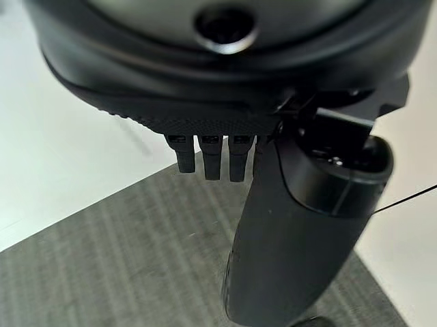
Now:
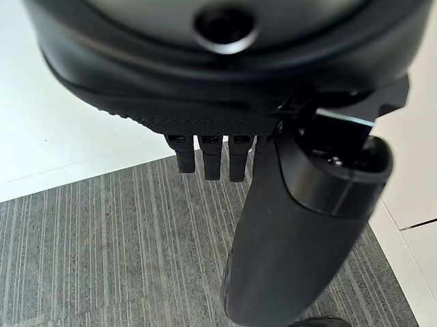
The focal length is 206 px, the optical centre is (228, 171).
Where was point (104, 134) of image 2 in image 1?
[43, 182]
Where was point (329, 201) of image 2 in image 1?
on the gripper
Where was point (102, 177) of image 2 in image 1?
[55, 225]
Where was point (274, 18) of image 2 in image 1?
on the gripper
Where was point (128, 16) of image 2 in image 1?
on the gripper
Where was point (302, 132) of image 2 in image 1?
on the gripper
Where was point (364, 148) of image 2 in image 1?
on the gripper
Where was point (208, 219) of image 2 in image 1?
[179, 244]
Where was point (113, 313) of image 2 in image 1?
out of view
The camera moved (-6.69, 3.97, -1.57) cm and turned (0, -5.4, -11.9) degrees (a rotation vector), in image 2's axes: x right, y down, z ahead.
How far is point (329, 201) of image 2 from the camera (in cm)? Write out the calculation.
In image 1: it moves with the camera, so can't triangulate
Depth by eye ≈ 6.2 cm
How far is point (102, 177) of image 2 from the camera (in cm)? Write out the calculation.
In image 1: (55, 225)
Lens distortion: small
Without the rotation = (55, 225) rotated by (0, 5.4, 11.9) degrees = (79, 189)
Disparity in x = 79 - 102 = -23 px
Pixels from centre = 79 - 228 = -149 px
Depth = (focal length * move right - pixels from centre * move ahead) / disparity = (206 * (-6.69) - (-149) * (-1.57)) / (-23) = (-1378.14 - 233.93) / (-23) = -1612.07 / (-23) = 70.1 cm
